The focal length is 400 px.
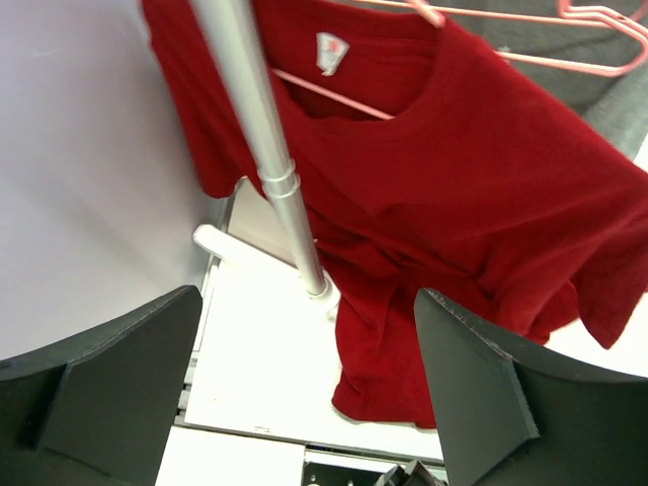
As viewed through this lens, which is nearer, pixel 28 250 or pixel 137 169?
pixel 28 250

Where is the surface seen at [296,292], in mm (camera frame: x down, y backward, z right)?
(52, -483, -29)

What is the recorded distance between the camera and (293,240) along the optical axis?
1.094 feet

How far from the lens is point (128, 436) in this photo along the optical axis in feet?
0.320

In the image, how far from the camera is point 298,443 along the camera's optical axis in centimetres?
44.2

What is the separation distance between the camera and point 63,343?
0.300 feet

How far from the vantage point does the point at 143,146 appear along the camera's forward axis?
0.409 m

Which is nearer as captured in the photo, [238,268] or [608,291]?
[608,291]

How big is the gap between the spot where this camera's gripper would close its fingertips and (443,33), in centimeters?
16.9

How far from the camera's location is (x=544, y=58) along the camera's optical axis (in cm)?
38.3

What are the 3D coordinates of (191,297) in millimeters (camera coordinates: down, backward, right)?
(17, -144, -47)

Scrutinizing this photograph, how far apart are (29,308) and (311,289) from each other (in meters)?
0.257

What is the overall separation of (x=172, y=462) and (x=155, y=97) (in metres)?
0.406

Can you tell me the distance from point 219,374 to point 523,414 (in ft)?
1.512

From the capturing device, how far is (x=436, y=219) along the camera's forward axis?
0.361 m

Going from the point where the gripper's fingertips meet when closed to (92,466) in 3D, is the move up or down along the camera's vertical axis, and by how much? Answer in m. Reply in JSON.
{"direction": "down", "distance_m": 0.029}

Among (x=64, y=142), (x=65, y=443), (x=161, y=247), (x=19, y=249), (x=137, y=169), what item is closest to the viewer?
(x=65, y=443)

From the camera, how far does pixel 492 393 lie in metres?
0.080

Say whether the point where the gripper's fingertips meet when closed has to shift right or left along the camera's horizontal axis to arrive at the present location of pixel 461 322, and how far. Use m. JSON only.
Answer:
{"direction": "right", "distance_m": 0.042}

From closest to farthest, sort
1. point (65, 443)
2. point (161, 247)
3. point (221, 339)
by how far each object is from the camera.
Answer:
point (65, 443) → point (161, 247) → point (221, 339)

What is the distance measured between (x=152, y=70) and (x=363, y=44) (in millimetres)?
271

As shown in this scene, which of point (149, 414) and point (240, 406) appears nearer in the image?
point (149, 414)

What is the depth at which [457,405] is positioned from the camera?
10.1cm

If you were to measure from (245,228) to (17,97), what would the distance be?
0.315 m

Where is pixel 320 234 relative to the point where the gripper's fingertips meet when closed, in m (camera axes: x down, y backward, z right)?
(-0.036, -0.363, 0.006)

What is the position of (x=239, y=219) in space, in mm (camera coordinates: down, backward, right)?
(-43, -564, -115)

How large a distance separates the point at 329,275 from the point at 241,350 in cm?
14.3
